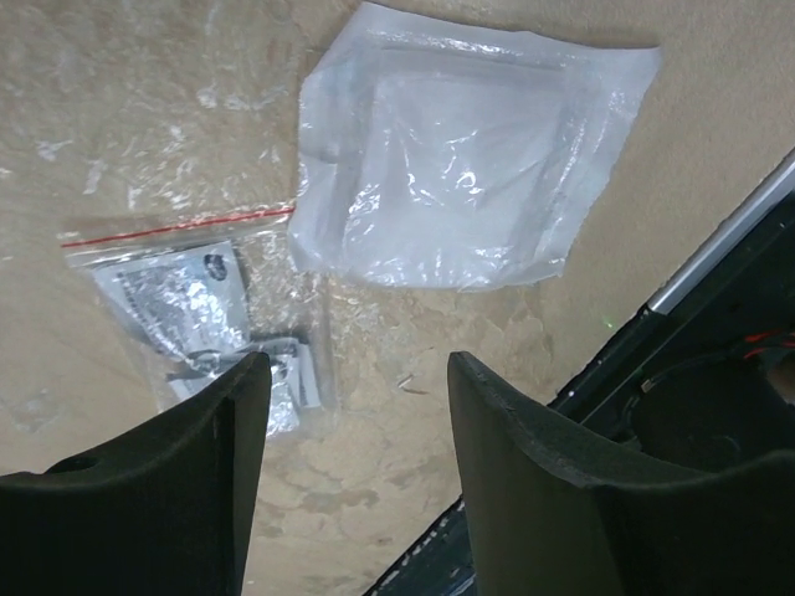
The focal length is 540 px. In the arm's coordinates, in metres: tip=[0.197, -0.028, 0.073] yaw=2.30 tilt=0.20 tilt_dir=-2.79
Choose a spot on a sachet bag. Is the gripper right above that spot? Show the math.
Sachet bag: pixel (200, 309)
Where the gripper would land: (350, 260)
Gap right in the picture ≈ -0.057 m
Gap up in the picture ≈ -0.028 m
Picture right, in the arm's axes = (cos(yaw), sin(yaw)) = (cos(2.30), sin(2.30)) = (-0.666, 0.746)
Picture up, in the arm's axes = (-sin(yaw), cos(yaw)) = (-0.746, -0.666)
Move = gap right * picture right + gap up * picture up = -0.057 * (-0.666, 0.746) + (-0.028) * (-0.746, -0.666) = (0.059, -0.024) m
Goal = tip + move = (0.197, -0.028) + (0.059, -0.024) = (0.256, -0.052) m
Distance to move = sqrt(0.059^2 + (-0.024)^2) = 0.064 m
Lined up (within 0.02 m)? 0.064 >= 0.02, so no
